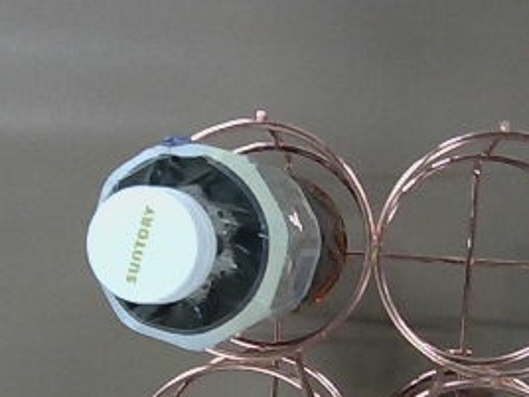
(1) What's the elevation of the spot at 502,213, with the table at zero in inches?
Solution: Its height is 0.0 inches.
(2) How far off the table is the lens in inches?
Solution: It's 19.0 inches up.
